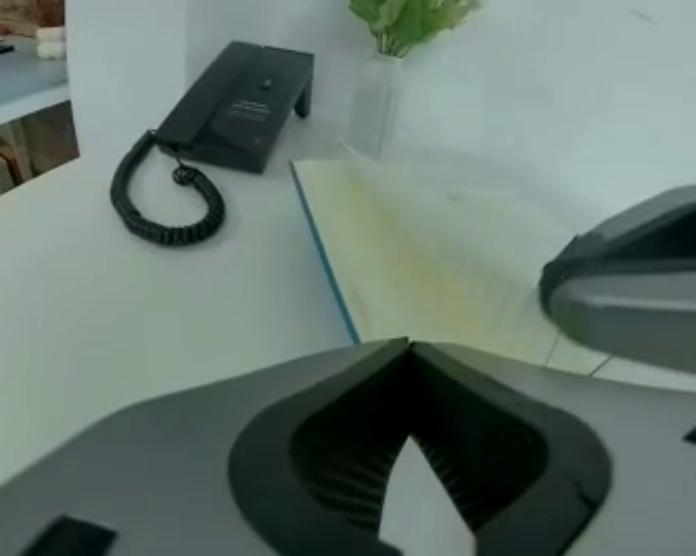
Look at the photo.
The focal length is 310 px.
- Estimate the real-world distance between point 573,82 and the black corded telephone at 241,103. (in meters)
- 0.459 m.
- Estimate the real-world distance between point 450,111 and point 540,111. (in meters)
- 0.145 m.
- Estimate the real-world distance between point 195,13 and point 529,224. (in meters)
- 0.495 m.
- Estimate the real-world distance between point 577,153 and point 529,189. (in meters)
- 0.124 m.
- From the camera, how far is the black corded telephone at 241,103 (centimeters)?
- 30.8 cm.
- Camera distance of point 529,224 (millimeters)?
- 309 mm.
